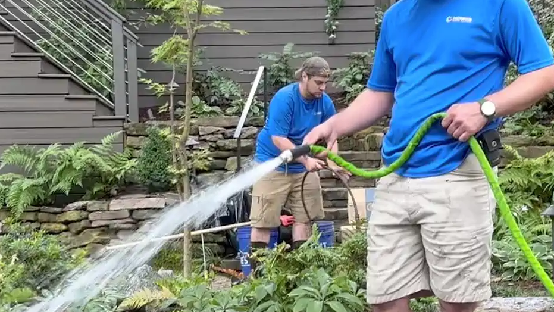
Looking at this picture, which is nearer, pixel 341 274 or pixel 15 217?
pixel 341 274

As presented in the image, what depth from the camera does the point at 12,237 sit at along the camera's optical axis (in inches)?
241

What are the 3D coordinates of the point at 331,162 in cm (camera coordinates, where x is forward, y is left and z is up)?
(422, -24, -3)

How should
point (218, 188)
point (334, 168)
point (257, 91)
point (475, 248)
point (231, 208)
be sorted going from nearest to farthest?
point (475, 248)
point (334, 168)
point (218, 188)
point (231, 208)
point (257, 91)

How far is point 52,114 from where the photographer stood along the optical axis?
10.7 m

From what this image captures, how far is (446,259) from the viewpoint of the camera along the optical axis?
11.3 ft

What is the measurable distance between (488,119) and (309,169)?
41.8 inches

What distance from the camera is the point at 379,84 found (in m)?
3.83

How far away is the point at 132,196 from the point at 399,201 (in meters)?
6.59

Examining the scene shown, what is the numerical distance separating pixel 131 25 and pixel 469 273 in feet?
31.2

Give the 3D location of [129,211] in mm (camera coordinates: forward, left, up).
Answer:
(9674, 1460, -551)

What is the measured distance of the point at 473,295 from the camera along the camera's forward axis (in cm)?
346

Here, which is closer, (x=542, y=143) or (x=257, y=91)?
(x=542, y=143)

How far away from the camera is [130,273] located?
721cm

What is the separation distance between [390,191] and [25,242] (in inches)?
110

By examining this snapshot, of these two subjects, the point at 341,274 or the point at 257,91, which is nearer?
the point at 341,274

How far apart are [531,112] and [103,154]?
171 inches

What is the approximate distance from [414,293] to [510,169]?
473cm

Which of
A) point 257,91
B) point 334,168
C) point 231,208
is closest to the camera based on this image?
point 334,168

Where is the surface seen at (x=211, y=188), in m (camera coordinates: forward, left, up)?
(9.03, 0.60, -0.30)

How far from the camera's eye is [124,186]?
32.9ft

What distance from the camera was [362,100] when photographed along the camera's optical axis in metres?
3.83

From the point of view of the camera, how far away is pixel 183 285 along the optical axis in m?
6.07
